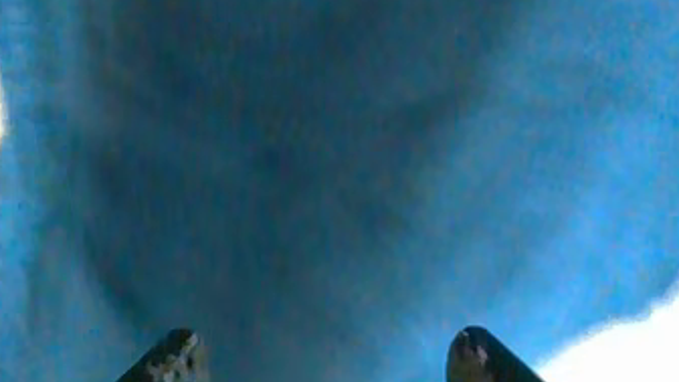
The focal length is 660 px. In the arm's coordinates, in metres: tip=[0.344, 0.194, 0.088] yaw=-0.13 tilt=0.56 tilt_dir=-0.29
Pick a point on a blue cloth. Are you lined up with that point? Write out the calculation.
Blue cloth: pixel (346, 67)
Where the gripper would land: (113, 79)
Error right in the picture ≈ 0.065 m
Error up in the picture ≈ -0.008 m
Picture right, in the arm's axes = (cos(yaw), sin(yaw)) = (cos(-0.13), sin(-0.13)) = (0.992, -0.130)
Picture up, in the arm's axes = (-sin(yaw), cos(yaw)) = (0.130, 0.992)
Move = error right · picture right + error up · picture up = 0.065 · (0.992, -0.130) + (-0.008) · (0.130, 0.992) = (0.063, -0.016) m
Target = tip + move = (0.344, 0.194) + (0.063, -0.016) = (0.407, 0.178) m
Length of the move = √(0.063² + (-0.016)²) = 0.065 m
Lined up (within 0.02 m)? 0.065 ≥ 0.02, so no
